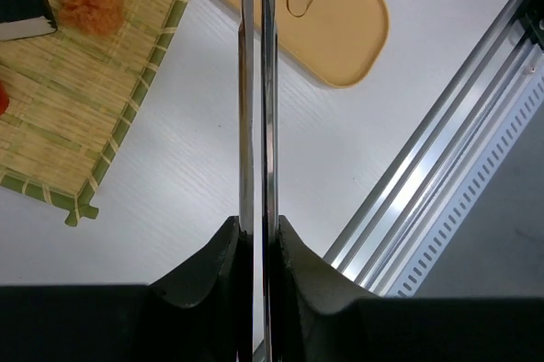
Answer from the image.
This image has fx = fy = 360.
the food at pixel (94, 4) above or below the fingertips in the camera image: above
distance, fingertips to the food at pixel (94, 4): 18.3cm
